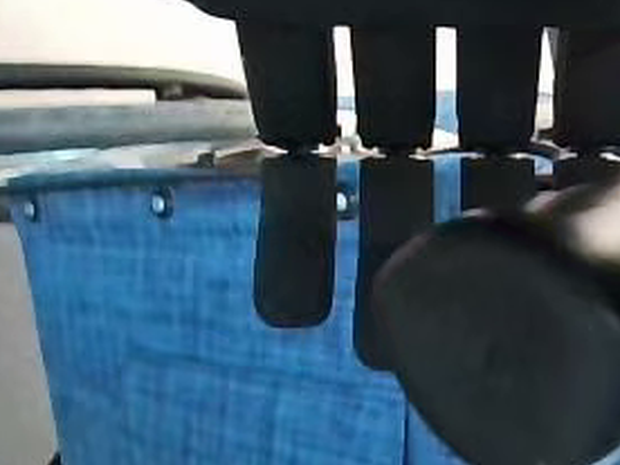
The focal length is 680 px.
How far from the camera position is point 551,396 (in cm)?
7.1

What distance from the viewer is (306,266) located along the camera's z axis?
0.14 meters

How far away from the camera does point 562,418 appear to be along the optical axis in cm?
7.0

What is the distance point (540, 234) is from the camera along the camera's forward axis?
2.80 inches

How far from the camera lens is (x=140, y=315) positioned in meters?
0.29

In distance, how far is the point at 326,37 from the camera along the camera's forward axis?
0.13m

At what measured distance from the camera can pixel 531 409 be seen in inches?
2.86

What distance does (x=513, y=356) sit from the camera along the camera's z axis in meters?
0.07
